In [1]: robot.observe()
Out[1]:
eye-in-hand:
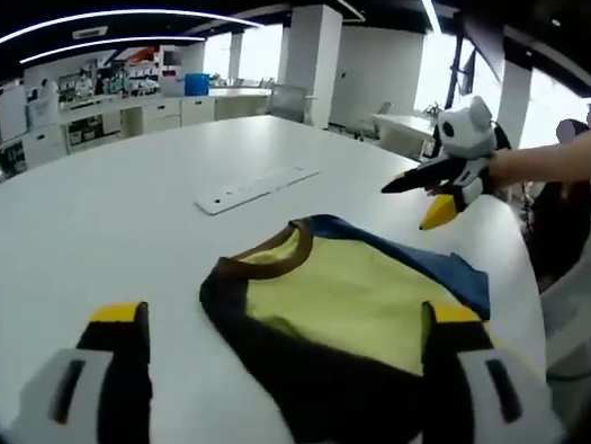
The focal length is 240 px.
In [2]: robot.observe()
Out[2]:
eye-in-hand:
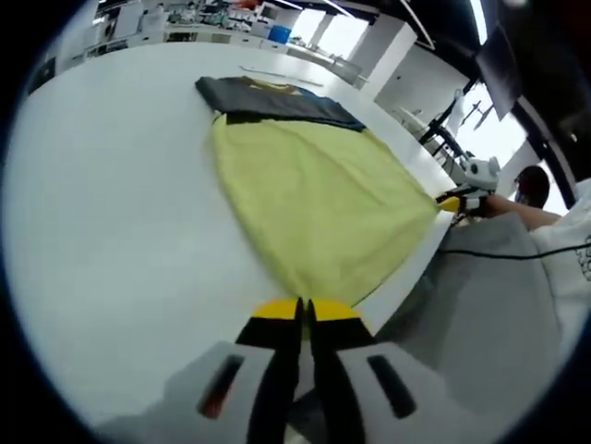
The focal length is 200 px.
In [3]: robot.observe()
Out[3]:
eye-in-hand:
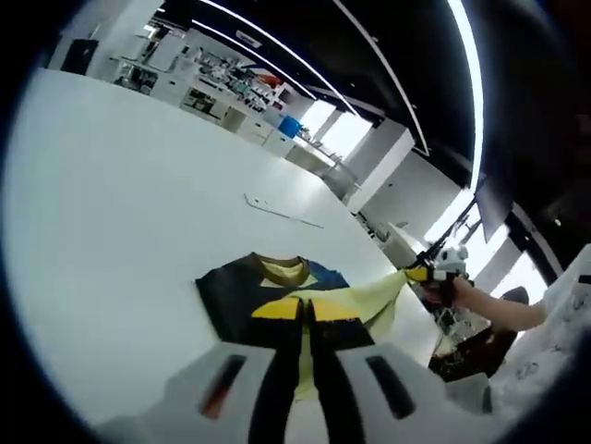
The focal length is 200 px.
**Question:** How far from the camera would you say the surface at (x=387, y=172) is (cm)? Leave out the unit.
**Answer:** 458.6

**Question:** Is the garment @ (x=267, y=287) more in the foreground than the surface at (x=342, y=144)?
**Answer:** yes

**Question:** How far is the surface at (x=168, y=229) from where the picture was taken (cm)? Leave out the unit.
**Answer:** 24.2

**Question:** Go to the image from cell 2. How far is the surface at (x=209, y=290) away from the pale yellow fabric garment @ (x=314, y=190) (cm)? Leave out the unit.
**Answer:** 13.8

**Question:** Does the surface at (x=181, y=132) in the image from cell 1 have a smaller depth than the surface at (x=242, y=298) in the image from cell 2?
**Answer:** no

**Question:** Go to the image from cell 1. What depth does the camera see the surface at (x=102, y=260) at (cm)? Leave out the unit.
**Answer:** 23.0

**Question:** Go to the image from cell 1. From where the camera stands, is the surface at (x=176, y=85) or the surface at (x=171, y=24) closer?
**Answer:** surface at (x=176, y=85)

